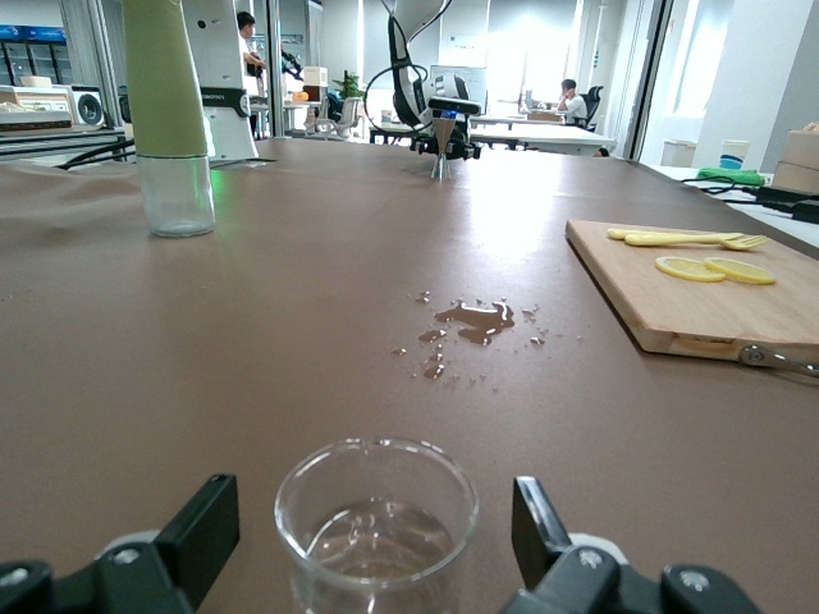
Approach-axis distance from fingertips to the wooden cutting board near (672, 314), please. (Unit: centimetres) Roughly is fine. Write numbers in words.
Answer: nineteen centimetres
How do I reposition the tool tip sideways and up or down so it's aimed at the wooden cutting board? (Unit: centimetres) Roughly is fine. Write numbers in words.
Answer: nineteen centimetres to the right, four centimetres up
